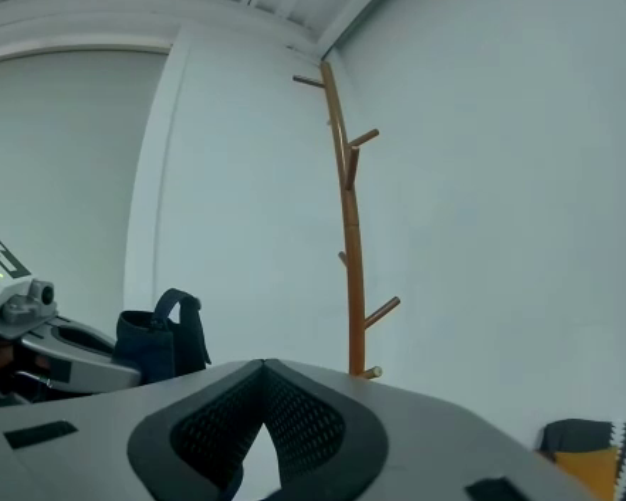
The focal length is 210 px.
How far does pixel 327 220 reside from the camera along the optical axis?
3.187ft

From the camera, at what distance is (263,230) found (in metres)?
0.794

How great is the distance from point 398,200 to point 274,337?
29.29 inches

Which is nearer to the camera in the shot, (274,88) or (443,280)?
(443,280)

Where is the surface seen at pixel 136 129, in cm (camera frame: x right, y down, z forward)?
(-78.1, -57.1, 70.4)

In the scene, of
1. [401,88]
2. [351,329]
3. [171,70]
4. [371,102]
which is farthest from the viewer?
[371,102]

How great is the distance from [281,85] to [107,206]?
1035 millimetres

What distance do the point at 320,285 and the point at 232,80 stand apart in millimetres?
1042

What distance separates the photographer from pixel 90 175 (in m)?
0.583

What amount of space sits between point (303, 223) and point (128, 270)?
674 millimetres

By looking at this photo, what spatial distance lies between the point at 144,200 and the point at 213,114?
1.546 feet

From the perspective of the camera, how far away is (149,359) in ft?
0.435

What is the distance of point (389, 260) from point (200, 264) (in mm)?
749

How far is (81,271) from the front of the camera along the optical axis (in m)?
0.543

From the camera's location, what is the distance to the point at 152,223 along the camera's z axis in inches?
22.48

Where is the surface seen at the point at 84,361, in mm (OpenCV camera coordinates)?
(-159, 82, 90)

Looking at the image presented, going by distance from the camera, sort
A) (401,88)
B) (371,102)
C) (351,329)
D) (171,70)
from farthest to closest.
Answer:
(371,102) → (401,88) → (171,70) → (351,329)

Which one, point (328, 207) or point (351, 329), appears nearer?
point (351, 329)

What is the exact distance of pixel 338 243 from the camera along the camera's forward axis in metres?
0.988

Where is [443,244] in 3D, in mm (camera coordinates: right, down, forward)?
(475, -21, 748)

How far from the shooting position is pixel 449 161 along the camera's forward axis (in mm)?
725

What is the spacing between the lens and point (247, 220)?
0.765 m

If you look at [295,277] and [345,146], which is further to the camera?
[295,277]
